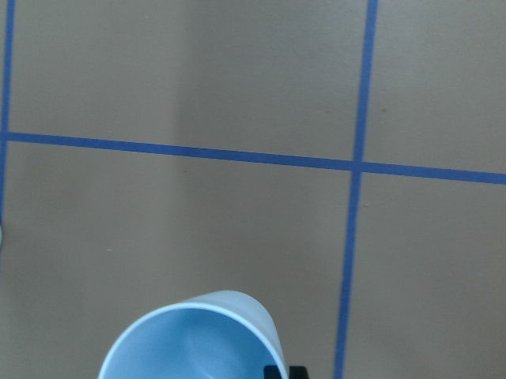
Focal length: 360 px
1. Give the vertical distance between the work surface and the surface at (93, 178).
0.0 in.
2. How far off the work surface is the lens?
14.5 in.
